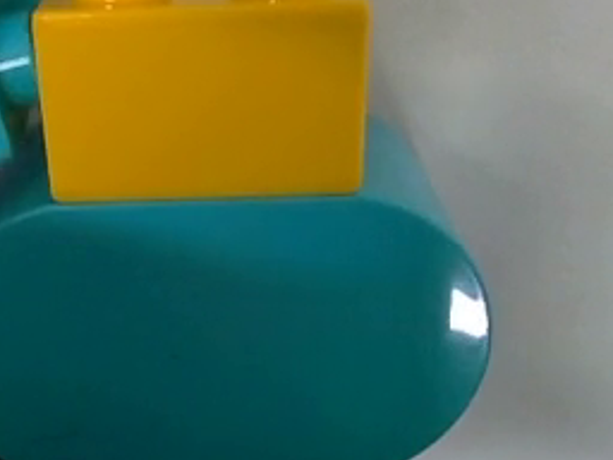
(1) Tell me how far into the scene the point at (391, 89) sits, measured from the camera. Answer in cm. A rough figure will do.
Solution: 13 centimeters
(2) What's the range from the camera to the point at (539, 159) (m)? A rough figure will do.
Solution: 0.14 meters
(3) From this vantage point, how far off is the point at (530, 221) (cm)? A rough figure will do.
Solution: 14 centimeters
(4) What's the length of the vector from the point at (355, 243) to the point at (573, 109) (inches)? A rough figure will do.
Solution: 2 inches
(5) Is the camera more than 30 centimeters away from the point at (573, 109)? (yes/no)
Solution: no
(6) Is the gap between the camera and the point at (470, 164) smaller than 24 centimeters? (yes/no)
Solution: yes
